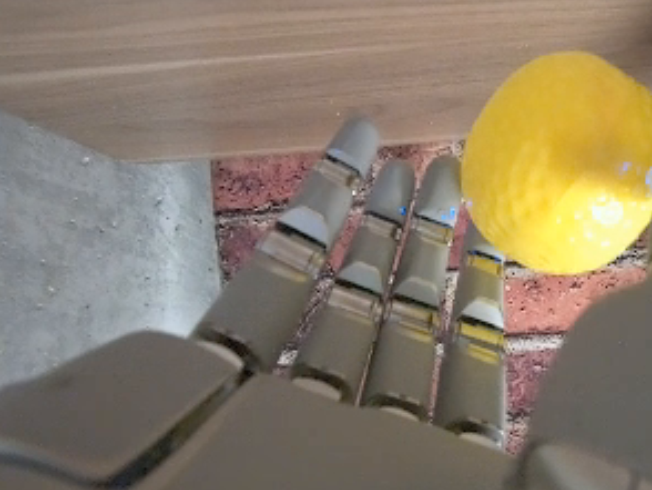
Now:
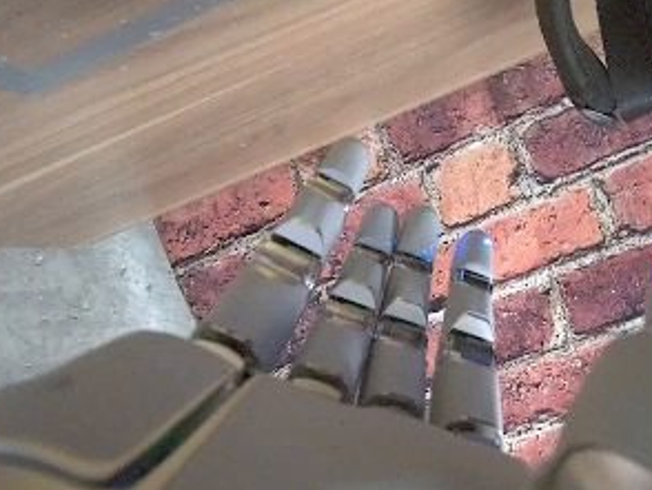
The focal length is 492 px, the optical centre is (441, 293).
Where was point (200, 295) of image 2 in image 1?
[235, 251]
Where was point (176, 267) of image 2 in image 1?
[219, 215]
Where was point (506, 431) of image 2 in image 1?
hidden
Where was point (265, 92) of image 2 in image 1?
[388, 65]
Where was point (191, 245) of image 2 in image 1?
[242, 198]
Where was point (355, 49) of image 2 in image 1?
[492, 55]
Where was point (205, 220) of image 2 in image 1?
[263, 178]
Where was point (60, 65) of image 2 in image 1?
out of view
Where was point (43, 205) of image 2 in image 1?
[120, 103]
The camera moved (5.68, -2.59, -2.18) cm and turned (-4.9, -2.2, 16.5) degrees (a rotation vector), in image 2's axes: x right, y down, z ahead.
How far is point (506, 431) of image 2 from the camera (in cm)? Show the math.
Same point in image 1: hidden, so can't triangulate
Depth ≈ 51.4 cm
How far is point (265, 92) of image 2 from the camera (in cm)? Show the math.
Same point in image 1: (388, 65)
Lens distortion: small, but non-square pixels can throw off triangulation
Depth ≈ 34.4 cm
